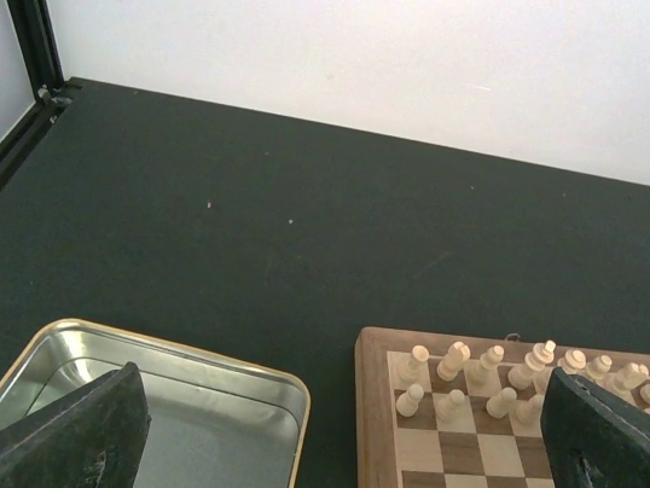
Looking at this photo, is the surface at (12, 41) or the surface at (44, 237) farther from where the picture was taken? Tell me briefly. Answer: That would be the surface at (12, 41).
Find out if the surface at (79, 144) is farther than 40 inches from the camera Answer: no
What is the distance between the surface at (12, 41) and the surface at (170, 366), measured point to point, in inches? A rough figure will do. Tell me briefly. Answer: Around 19 inches.
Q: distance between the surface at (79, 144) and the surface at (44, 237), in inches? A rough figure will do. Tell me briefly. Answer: Around 6 inches, point to point.
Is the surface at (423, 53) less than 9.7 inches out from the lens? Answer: no
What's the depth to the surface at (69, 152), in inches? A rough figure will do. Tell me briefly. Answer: About 20 inches.
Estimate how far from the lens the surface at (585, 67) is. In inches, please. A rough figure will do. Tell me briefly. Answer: The depth is 24 inches.
